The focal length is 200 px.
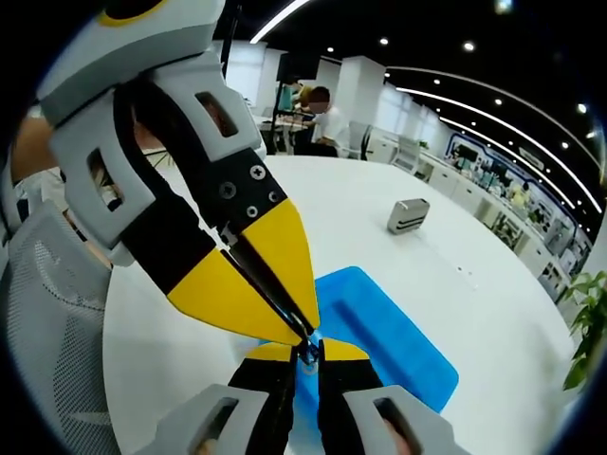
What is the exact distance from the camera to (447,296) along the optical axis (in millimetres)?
274

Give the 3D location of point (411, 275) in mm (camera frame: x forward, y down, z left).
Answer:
(304, 62, -177)

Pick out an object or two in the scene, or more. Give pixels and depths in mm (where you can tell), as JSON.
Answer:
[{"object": "container", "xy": [398, 346], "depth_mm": 169}, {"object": "washer", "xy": [308, 366]}]

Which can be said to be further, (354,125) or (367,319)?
(354,125)

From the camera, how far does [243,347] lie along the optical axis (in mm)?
173

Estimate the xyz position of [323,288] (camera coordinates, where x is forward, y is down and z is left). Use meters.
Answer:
(0.199, 0.051, -0.017)

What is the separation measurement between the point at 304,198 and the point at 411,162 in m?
2.834

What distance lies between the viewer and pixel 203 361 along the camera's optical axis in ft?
0.490

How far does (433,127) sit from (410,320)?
660.2 cm

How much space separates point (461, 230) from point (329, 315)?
1.849 ft

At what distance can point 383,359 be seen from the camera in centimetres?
17.6

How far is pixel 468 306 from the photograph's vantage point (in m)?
0.256

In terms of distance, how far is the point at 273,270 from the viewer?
0.215 feet

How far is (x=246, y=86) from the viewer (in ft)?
10.147

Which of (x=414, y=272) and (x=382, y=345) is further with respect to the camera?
(x=414, y=272)

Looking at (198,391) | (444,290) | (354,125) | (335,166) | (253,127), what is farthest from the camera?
(354,125)

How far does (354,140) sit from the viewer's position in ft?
6.963

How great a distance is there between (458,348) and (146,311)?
0.415m
